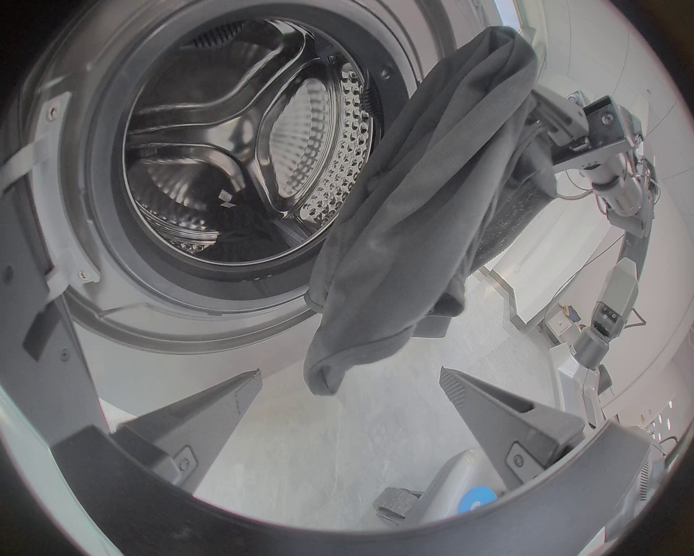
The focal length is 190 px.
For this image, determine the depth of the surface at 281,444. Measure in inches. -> 12.8 inches or so.
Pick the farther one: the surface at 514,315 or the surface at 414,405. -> It would be the surface at 514,315.
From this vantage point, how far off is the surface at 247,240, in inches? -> It's roughly 14.5 inches from the lens.
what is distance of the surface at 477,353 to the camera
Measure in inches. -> 33.8 inches from the camera.
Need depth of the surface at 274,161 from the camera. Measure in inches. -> That's 14.5 inches.
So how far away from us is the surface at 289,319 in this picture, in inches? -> 11.6 inches from the camera.
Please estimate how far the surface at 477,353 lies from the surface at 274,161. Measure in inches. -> ~48.1 inches
